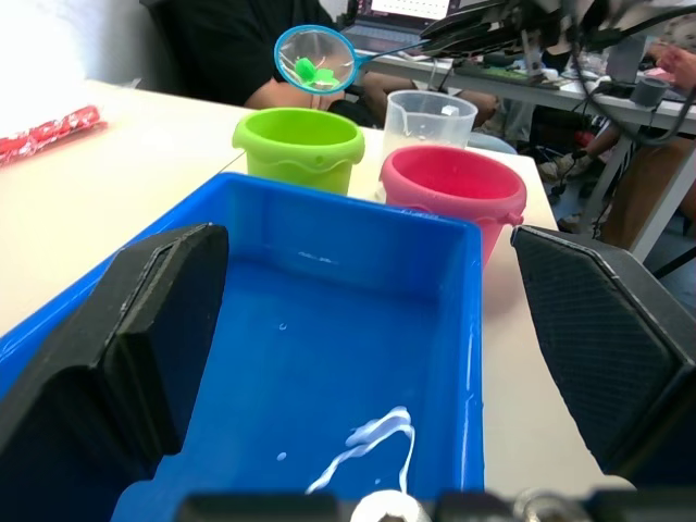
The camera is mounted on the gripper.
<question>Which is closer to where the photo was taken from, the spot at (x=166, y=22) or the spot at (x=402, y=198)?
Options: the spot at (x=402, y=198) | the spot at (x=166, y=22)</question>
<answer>the spot at (x=402, y=198)</answer>
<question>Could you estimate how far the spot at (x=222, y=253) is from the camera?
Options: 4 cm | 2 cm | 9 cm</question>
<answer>9 cm</answer>
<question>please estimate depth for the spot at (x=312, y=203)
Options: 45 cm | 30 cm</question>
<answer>30 cm</answer>
